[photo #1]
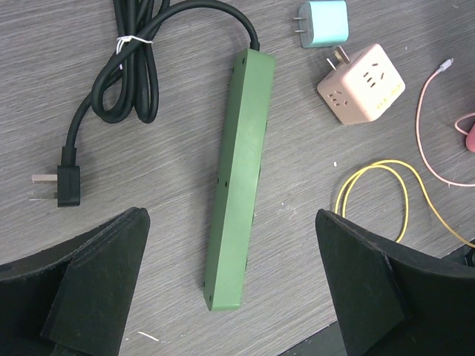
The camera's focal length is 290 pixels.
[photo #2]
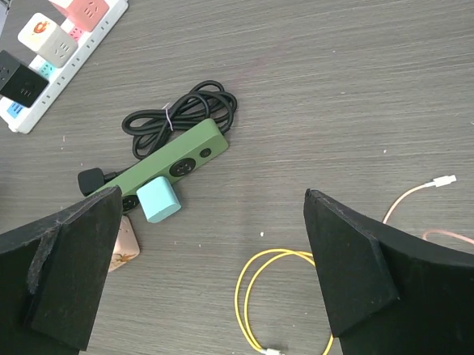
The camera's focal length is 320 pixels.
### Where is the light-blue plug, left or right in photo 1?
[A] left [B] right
[B] right

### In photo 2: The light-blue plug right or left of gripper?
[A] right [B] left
[B] left

